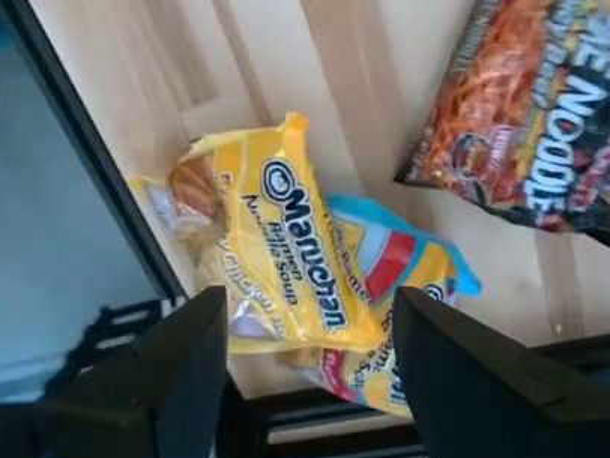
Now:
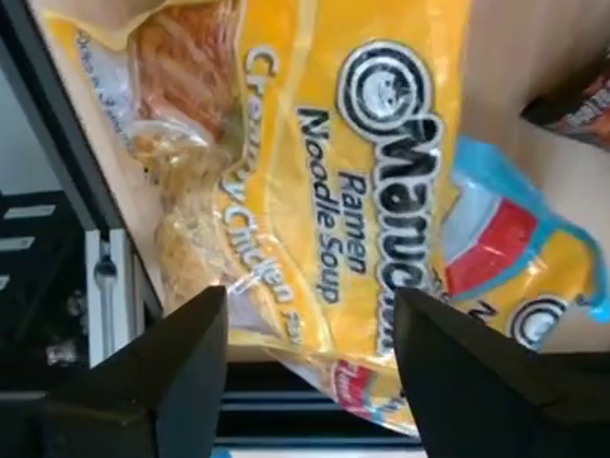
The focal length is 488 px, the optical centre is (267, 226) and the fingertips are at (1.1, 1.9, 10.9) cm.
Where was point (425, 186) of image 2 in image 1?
[308, 221]
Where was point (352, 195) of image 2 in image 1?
[279, 234]
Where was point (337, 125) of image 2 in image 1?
[262, 200]
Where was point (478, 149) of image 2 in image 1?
[366, 203]
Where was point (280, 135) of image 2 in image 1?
[238, 210]
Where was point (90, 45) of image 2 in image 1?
[150, 186]
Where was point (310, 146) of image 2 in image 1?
[253, 213]
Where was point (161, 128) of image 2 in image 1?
[186, 220]
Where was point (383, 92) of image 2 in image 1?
[279, 181]
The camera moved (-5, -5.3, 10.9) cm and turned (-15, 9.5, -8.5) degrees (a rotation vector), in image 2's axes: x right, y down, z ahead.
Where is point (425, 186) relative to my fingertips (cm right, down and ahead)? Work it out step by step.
Match in image 1: (308, 221)
Lens distortion: small
Without the rotation = (308, 221) rotated by (15, -9.5, 8.5) degrees = (237, 90)
Shift in x = 237 − 425 = -188 px
Pixels from centre = 237 − 267 = -30 px
Depth = (focal length × move right − pixels from centre × move ahead) / shift = (488 × (-5) − (-30) × 10.9) / (-188) = (-2440 − (-327)) / (-188) = -2113 / (-188) = 11.2 cm
Right of the camera = (x − centre x) × depth / focal length = (425 − 267) × 11.2 / 488 = 3.6 cm
Down from the camera = (y − centre y) × depth / focal length = (186 − 226) × 11.2 / 488 = -0.9 cm
From the fingertips = (right, down, depth) − fingertips = (3.6, -0.9, 11.2) − (1.1, 1.9, 10.9) = (2.5, -2.8, 0.3) cm
Would the fingertips close on that exact spot? no
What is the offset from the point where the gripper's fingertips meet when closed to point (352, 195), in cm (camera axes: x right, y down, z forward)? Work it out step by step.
Match in image 1: (279, 234)
Lens distortion: small
Without the rotation = (279, 234) rotated by (15, -9.5, 8.5) degrees = (205, 99)
Shift in x = 205 − 352 = -147 px
Pixels from centre = 205 − 267 = -62 px
Depth = (focal length × move right − pixels from centre × move ahead) / shift = (488 × (-5) − (-62) × 10.9) / (-147) = (-2440 − (-675.8)) / (-147) = -1764.2 / (-147) = 12.0 cm
Right of the camera = (x − centre x) × depth / focal length = (352 − 267) × 12.0 / 488 = 2.1 cm
Down from the camera = (y − centre y) × depth / focal length = (195 − 226) × 12.0 / 488 = -0.8 cm
From the fingertips = (right, down, depth) − fingertips = (2.1, -0.8, 12.0) − (1.1, 1.9, 10.9) = (1.0, -2.7, 1.1) cm
Would the fingertips close on that exact spot? no
